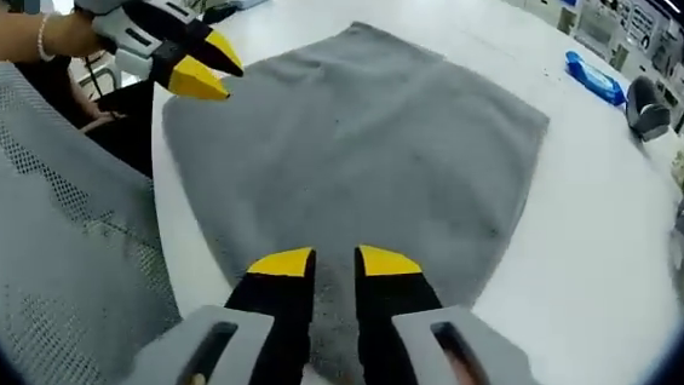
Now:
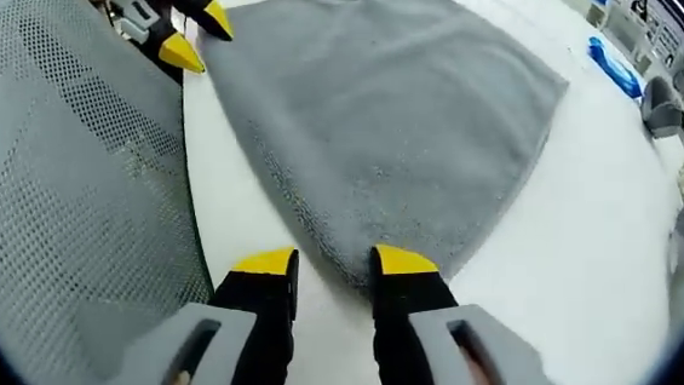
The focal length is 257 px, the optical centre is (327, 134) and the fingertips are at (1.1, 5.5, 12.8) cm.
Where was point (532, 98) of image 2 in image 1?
[511, 151]
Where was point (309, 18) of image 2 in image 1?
[270, 97]
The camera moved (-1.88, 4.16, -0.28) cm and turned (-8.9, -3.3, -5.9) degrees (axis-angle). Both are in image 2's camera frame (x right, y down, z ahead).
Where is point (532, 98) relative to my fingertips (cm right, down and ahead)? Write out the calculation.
In image 1: (511, 151)
Lens distortion: too large to triangulate
Depth by eye ≈ 20.2 cm
Right of the camera ≈ 21.3 cm
Down from the camera ≈ -3.7 cm
From the fingertips = (right, down, depth) − fingertips = (21.3, -3.7, 20.2) − (1.1, 5.5, 12.8) = (20.2, -9.2, 7.4) cm
Between the fingers? no
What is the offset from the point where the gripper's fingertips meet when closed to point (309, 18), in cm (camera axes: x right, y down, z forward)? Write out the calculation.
In image 1: (270, 97)
Lens distortion: too large to triangulate
Depth by eye ≈ 27.1 cm
Right of the camera ≈ -2.0 cm
Down from the camera ≈ -13.2 cm
From the fingertips = (right, down, depth) − fingertips = (-2.0, -13.2, 27.1) − (1.1, 5.5, 12.8) = (-3.1, -18.7, 14.3) cm
Between the fingers? no
